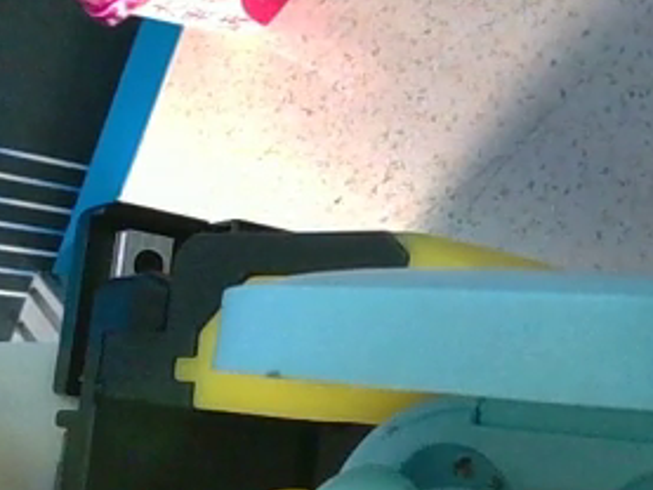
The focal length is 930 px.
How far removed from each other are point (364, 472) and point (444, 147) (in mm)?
353

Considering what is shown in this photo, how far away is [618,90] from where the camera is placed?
36.8 cm

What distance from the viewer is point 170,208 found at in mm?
597

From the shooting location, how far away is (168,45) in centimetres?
64.7

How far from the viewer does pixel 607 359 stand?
6.7cm

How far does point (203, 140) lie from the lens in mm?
581

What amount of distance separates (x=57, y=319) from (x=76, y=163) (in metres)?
0.116

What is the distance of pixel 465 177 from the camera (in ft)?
1.384

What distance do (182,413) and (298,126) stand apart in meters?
0.366

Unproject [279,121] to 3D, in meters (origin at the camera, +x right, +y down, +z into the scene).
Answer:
(-0.027, -0.071, 0.529)

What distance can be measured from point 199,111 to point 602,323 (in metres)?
0.540

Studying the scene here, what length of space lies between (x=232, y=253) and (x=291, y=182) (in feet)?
1.231

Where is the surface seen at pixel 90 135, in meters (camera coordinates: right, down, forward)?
(-0.176, -0.082, 0.698)

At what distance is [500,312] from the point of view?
7.1 cm

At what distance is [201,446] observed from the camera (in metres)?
0.165

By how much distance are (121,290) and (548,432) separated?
0.081 metres

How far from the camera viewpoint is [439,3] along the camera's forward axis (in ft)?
1.471

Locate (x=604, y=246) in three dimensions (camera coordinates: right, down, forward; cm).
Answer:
(11.1, 0.0, 36.4)
